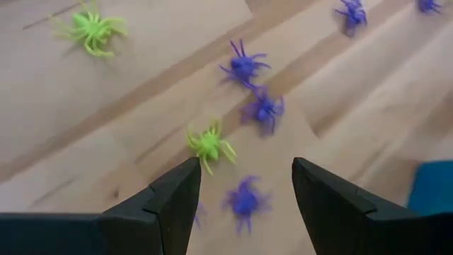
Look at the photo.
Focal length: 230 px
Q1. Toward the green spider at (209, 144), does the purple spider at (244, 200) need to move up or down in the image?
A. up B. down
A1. A. up

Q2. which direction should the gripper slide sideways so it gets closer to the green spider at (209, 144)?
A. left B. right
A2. A. left

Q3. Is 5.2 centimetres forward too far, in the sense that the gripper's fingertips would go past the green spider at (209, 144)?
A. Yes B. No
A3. A. Yes

